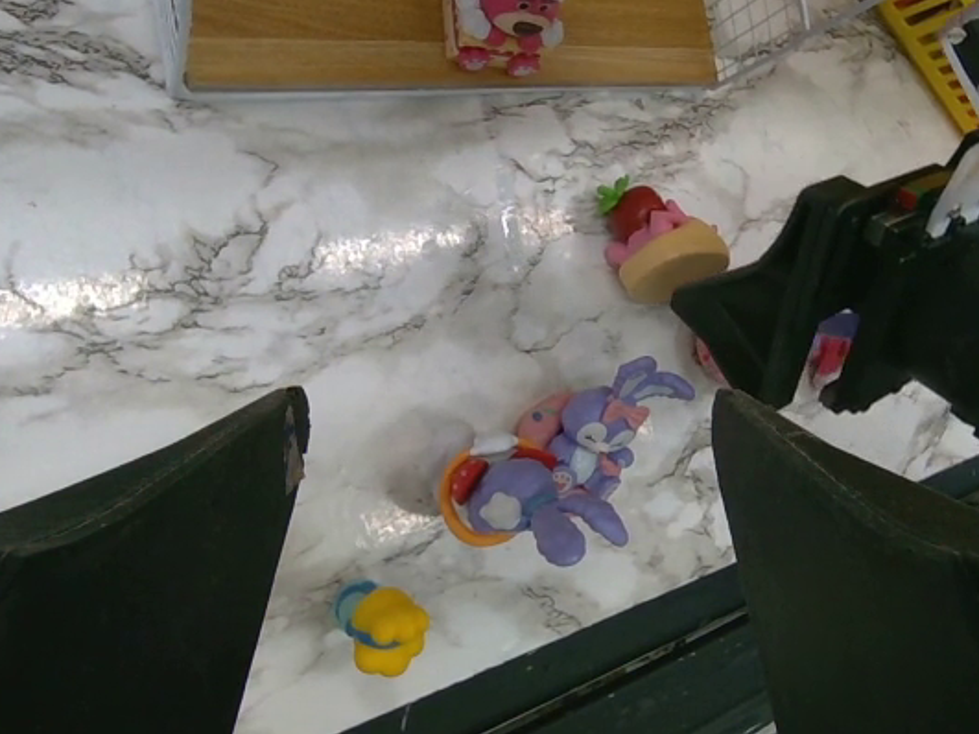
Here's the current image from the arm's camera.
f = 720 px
the strawberry-topped cake toy at (x=502, y=6) or the purple bunny-eared figurine at (x=603, y=417) closer to end-of-arm tool ... the purple bunny-eared figurine
the strawberry-capped toy at (x=666, y=249) along-axis offset from the jaw tips ... 173 millimeters
gripper advance to level with the strawberry at (x=625, y=205) ... 208 millimeters
L/R of the strawberry-capped toy at (x=666, y=249) w.r.t. gripper ... right
the strawberry at (x=625, y=205) lateral offset from the jaws ... right 53 millimeters
